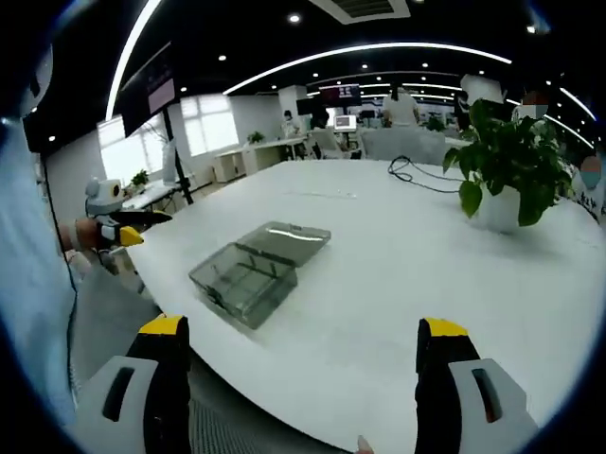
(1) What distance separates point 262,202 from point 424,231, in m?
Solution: 0.503 metres
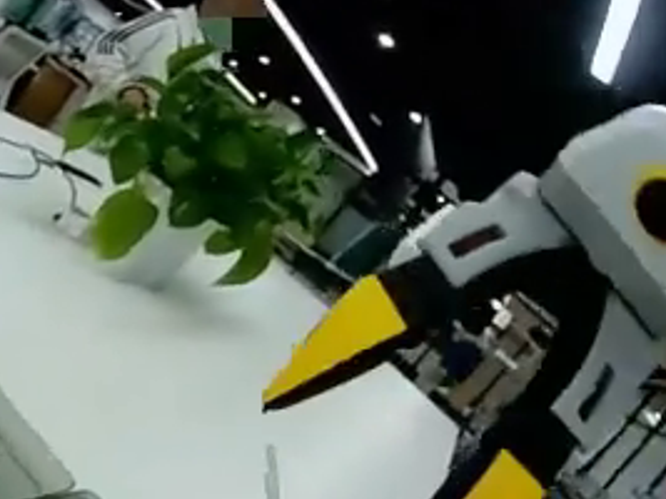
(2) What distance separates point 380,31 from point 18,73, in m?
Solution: 3.167 metres
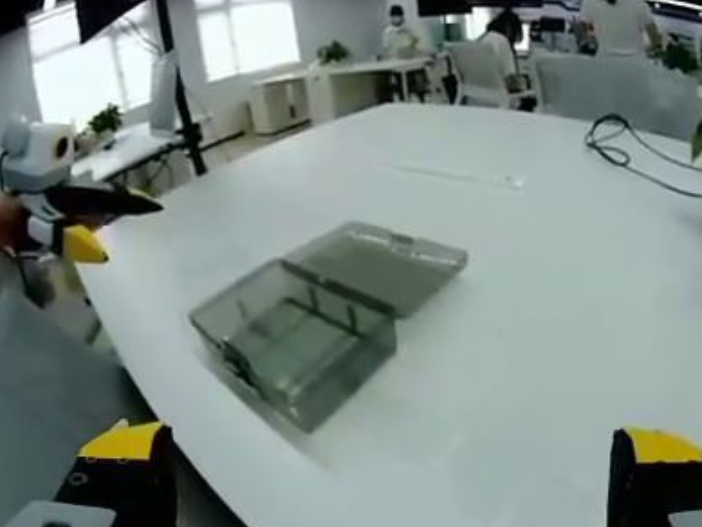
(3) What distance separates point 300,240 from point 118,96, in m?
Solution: 4.653 metres
